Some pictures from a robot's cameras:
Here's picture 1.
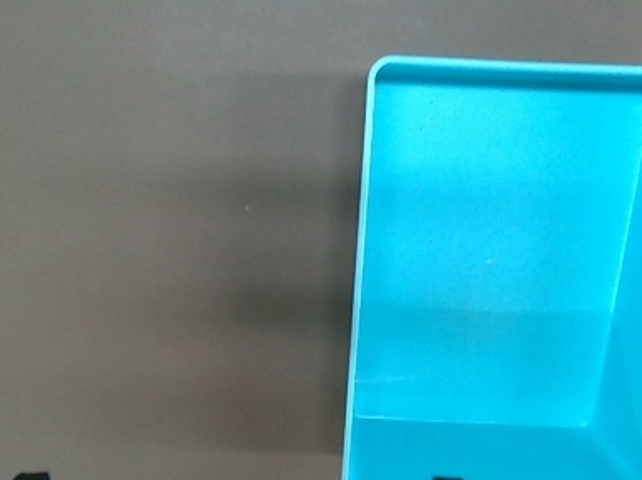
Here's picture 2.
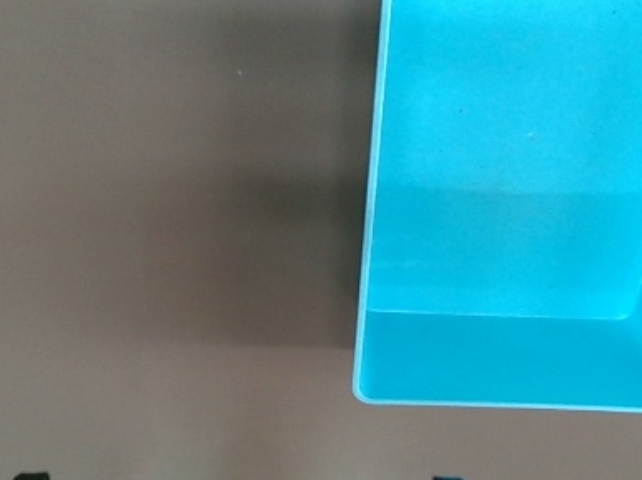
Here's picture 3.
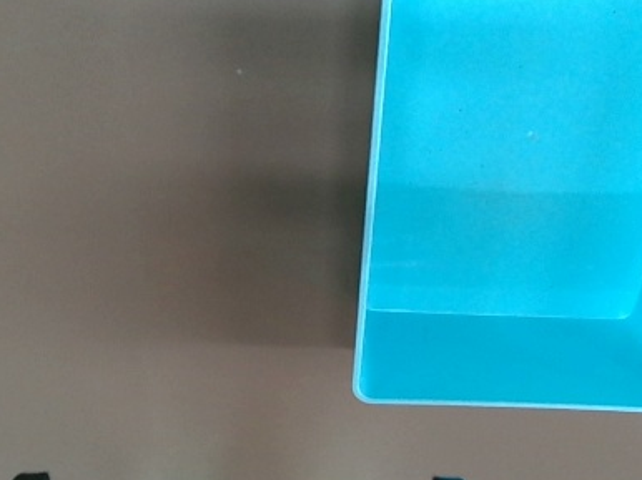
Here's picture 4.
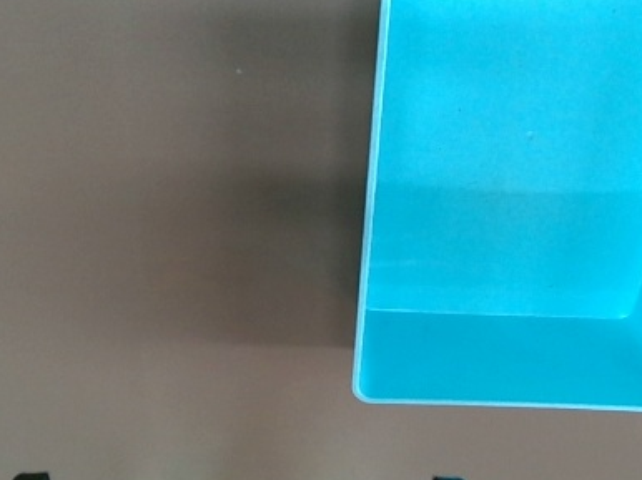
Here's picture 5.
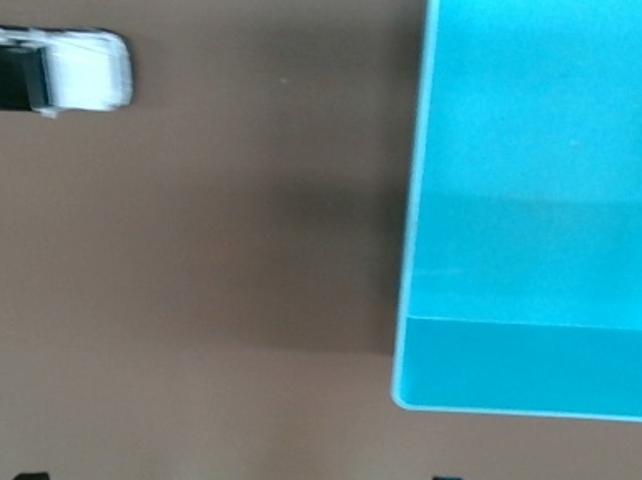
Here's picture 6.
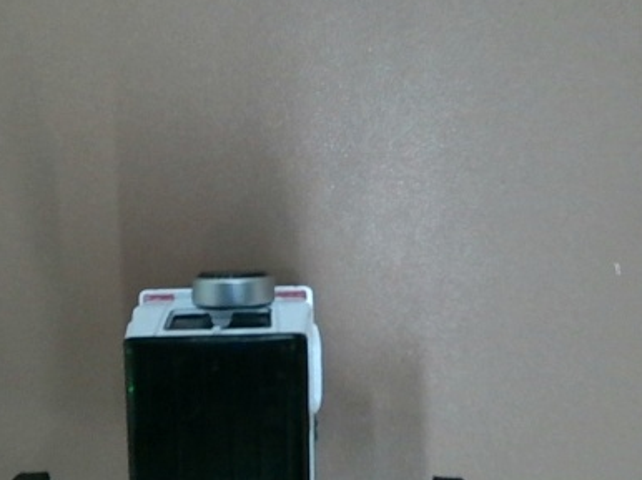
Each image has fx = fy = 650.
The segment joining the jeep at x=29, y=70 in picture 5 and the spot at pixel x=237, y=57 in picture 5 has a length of 5 inches.
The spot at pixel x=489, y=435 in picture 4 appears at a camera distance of 23 inches.
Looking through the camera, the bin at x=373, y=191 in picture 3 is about 15 inches away.
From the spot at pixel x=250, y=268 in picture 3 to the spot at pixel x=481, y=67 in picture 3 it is 9 inches.
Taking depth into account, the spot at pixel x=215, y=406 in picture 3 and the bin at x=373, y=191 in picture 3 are 11 inches apart.
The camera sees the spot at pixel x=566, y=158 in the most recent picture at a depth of 8 inches.
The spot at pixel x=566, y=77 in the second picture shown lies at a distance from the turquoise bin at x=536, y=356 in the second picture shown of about 8 inches.
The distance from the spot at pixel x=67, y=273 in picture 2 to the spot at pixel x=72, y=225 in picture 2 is 2 inches.
